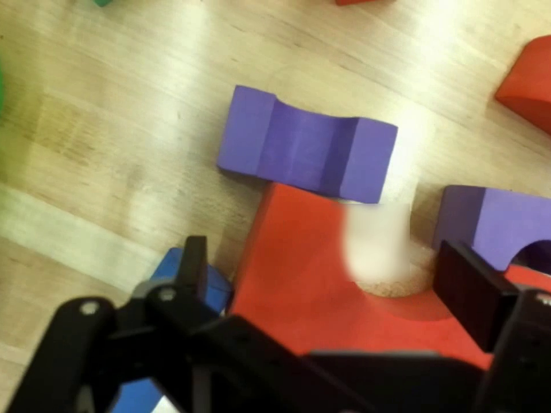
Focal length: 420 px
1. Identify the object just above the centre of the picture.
It is a purple block with a shallow curved dip in it.
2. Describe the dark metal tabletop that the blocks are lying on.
The tabletop isn't dark metal; it is light-coloured wood with visible grain.
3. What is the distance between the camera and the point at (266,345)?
Estimated at 3.4 inches.
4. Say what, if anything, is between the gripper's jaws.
a red block with a curved cutout
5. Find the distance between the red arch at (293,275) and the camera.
Roughly 7.6 inches from the viewpoint.
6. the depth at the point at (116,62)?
Close to 8.3 inches.
